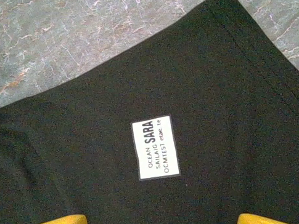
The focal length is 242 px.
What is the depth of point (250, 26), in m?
0.173
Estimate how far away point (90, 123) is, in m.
0.218
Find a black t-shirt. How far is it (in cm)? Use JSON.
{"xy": [220, 113], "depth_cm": 17.7}
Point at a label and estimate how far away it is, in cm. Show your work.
Pixel: (155, 148)
Opposite edges: (150, 119), (160, 176)
Span in pixels = √((160 - 150)² + (176 - 119)²) = 58 px
Actual span ≈ 4.6 cm
Depth = focal length × actual span / span in pixels = 242 × 4.6 / 58 = 19.2 cm
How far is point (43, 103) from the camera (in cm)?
24.1
